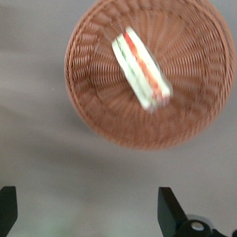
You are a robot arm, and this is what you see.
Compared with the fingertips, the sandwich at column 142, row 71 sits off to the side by 7 centimetres to the right.
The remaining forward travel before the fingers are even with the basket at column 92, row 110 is 32 centimetres.
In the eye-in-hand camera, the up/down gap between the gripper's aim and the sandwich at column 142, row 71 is 8 centimetres up.
